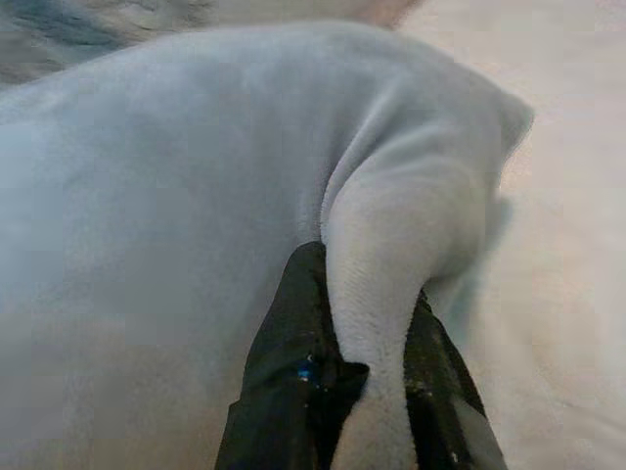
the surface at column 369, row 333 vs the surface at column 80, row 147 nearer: the surface at column 369, row 333
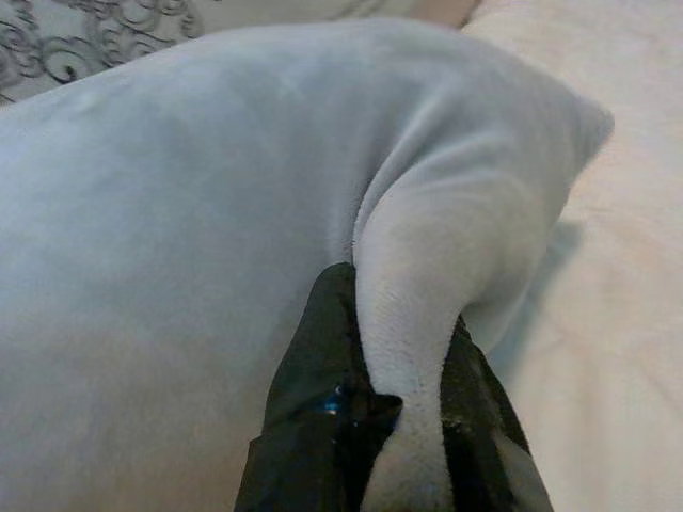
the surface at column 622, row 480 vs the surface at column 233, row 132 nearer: the surface at column 233, row 132
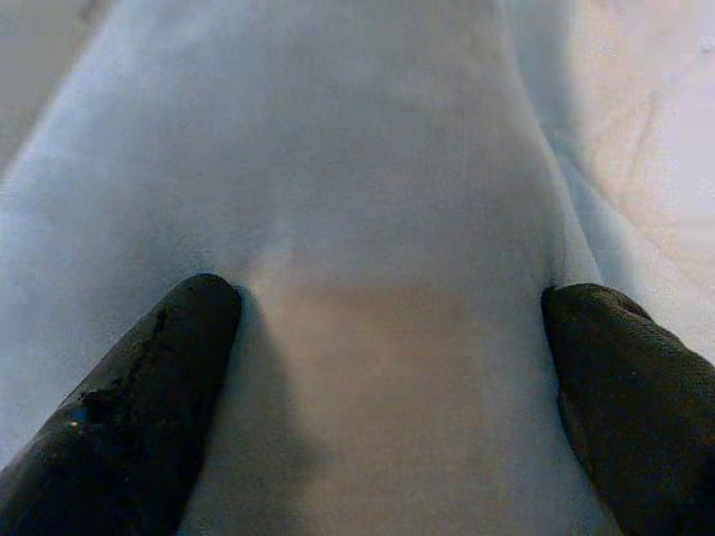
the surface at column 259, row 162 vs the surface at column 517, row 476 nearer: the surface at column 517, row 476
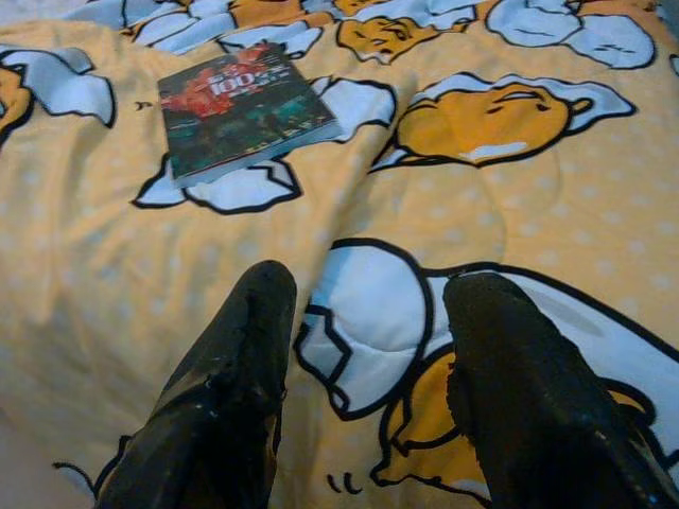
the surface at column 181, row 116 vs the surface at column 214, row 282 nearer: the surface at column 214, row 282
